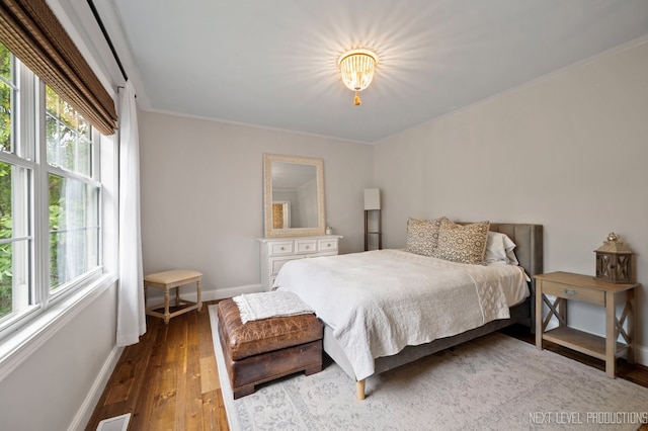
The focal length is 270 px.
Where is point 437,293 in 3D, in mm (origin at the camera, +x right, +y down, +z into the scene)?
(836, 576, 1952)

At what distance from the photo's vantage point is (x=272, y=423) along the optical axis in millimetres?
1500

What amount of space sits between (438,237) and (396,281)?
1.34m

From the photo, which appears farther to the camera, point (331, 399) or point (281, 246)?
point (281, 246)

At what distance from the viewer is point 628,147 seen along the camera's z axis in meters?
2.12

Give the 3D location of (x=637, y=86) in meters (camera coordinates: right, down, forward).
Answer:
(2.43, -1.00, 2.06)

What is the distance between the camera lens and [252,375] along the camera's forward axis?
1736 mm

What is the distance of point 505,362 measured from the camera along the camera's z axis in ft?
6.79

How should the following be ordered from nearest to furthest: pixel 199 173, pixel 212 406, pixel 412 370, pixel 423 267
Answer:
1. pixel 212 406
2. pixel 412 370
3. pixel 423 267
4. pixel 199 173

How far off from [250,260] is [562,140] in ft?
12.5

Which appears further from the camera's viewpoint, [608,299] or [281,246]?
[281,246]

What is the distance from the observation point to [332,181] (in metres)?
4.49

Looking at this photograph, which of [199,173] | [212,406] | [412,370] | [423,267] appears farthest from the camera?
[199,173]

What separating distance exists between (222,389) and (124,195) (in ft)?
5.66

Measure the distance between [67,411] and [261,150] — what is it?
10.6 feet

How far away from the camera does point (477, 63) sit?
2289 mm

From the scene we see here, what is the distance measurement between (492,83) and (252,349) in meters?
3.21

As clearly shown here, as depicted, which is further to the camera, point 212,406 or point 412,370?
point 412,370

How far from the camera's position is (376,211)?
479 cm

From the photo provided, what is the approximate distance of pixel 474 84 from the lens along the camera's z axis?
8.78 ft

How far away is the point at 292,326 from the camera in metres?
1.86

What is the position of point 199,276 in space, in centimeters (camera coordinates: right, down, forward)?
(-145, 72, 311)

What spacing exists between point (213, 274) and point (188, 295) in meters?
0.38
